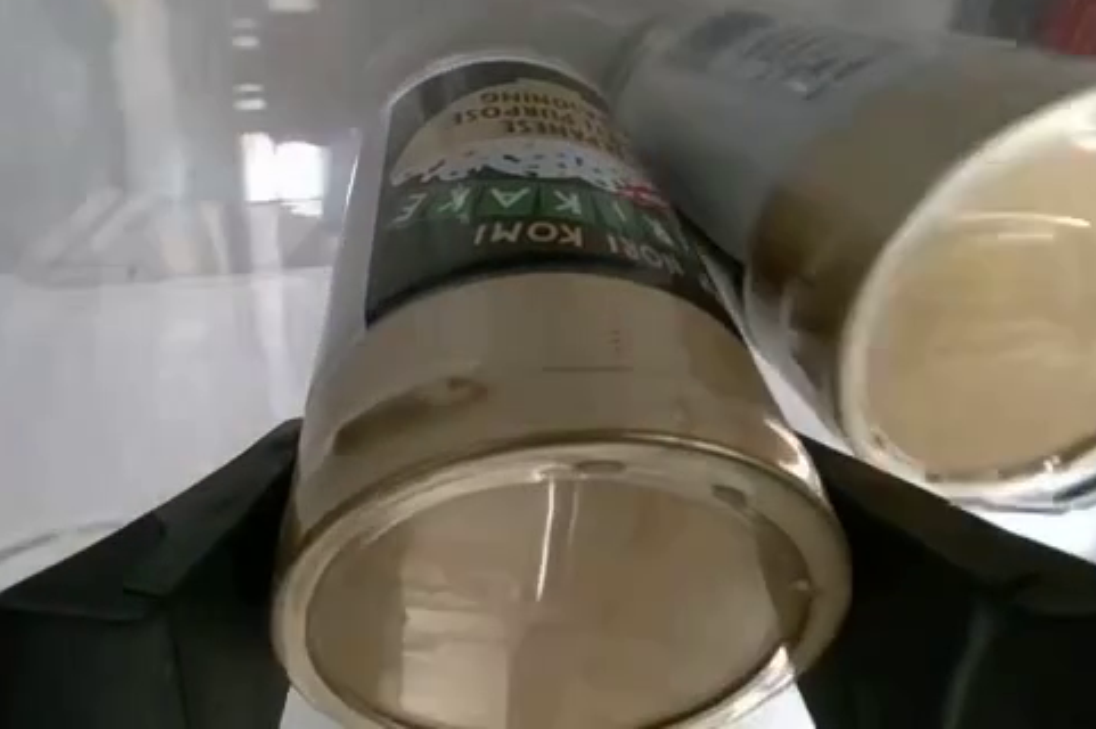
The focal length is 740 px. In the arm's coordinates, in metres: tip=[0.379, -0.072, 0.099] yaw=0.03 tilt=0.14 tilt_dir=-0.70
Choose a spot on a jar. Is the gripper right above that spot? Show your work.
Jar: at (554, 525)
Going straight down, the gripper lands at: (533, 444)
Error right in the image: about -0.005 m, after correcting for the viewing angle (in raw pixels, the point is right of the landing spot)
Error up in the image: about 0.016 m, after correcting for the viewing angle (in raw pixels, the point is below the landing spot)
Image right, in the arm's axes = (cos(yaw), sin(yaw)) = (cos(0.03), sin(0.03)) = (1.000, 0.030)
Image up, in the arm's axes = (-sin(yaw), cos(yaw)) = (-0.030, 1.000)
Move = error right * image right + error up * image up = -0.005 * (1.000, 0.030) + 0.016 * (-0.030, 1.000) = (-0.005, 0.016) m
New position = tip + move = (0.379, -0.072) + (-0.005, 0.016) = (0.374, -0.056) m
Length of the move = sqrt((-0.005)^2 + 0.016^2) = 0.017 m
Lined up (within 0.02 m)? 0.017 < 0.02, so yes
